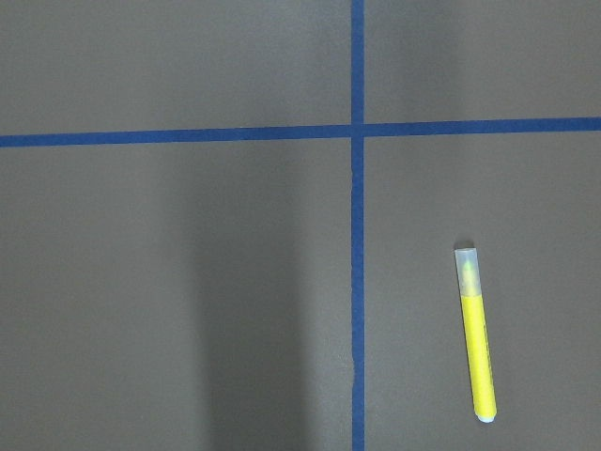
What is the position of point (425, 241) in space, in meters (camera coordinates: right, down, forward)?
(0.099, 0.013, 0.342)

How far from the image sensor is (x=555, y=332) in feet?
1.099

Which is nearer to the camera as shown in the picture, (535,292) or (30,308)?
(535,292)

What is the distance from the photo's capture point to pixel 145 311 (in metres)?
0.370

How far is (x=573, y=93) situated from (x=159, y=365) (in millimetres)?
396

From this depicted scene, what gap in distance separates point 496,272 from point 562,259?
5.0cm

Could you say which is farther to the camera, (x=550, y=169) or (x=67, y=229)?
(x=67, y=229)

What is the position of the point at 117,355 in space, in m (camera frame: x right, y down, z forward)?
(-0.158, 0.114, 0.374)

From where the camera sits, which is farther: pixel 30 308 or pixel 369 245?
pixel 30 308

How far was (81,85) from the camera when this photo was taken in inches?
14.41

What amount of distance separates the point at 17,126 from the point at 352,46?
0.293 meters

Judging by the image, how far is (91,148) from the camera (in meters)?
0.368

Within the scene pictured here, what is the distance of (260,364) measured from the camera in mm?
361

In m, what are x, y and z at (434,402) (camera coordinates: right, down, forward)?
(0.107, 0.143, 0.347)

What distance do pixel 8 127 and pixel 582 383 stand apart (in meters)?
0.518

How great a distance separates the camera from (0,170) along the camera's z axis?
1.239 ft

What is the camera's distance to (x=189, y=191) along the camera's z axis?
0.361 m

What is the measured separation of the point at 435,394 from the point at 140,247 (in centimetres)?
27.1

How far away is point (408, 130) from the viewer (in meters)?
0.339

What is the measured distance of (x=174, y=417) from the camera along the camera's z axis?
37.1cm

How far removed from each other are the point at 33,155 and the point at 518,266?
1.354 feet
